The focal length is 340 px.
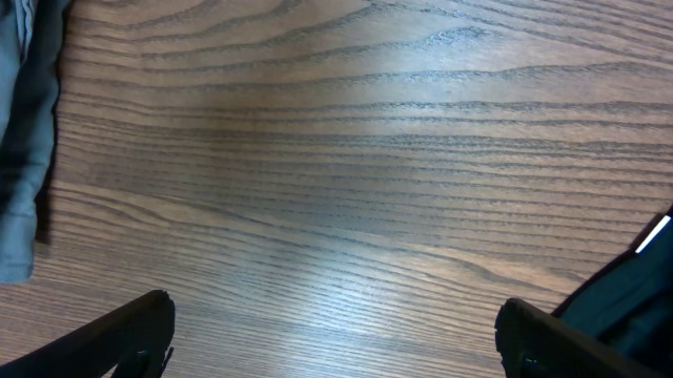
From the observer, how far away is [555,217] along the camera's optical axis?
19.7 cm

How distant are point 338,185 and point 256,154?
4.8 cm

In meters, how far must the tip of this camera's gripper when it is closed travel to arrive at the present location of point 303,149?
0.108

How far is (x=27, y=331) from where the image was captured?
23.0cm

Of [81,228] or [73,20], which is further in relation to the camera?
[81,228]

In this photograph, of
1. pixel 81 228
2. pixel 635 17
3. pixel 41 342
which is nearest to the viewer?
pixel 635 17

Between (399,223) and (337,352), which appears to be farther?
(337,352)

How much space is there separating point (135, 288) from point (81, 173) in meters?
0.078

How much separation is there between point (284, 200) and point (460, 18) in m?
0.130

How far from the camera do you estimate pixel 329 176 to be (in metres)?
0.191

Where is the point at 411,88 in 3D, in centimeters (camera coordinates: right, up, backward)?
(3.8, 5.2, -17.4)

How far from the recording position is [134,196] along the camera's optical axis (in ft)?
0.644

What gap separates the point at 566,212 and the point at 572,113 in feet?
0.186

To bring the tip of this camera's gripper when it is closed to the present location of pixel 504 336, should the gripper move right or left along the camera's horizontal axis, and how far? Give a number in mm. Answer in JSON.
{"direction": "right", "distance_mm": 46}

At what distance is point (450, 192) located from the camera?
0.193 metres

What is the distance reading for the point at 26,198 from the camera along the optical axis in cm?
17.7

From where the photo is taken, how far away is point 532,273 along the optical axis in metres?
0.209

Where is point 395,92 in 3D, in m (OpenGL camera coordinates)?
(0.030, 0.050, -0.175)

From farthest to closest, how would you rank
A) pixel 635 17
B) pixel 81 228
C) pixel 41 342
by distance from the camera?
pixel 41 342 > pixel 81 228 > pixel 635 17

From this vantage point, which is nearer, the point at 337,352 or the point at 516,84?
the point at 516,84

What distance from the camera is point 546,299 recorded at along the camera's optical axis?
21.5 cm

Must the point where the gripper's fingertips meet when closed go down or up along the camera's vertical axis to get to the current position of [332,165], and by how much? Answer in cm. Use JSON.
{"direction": "up", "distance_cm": 4.7}

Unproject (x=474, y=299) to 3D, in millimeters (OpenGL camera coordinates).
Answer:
(87, -70, -216)

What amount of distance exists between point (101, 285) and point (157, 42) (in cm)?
15.5

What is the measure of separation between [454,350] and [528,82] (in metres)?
0.174

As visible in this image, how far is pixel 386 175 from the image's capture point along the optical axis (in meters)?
0.190

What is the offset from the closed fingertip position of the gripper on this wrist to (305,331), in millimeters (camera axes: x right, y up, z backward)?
(-21, -60, -131)
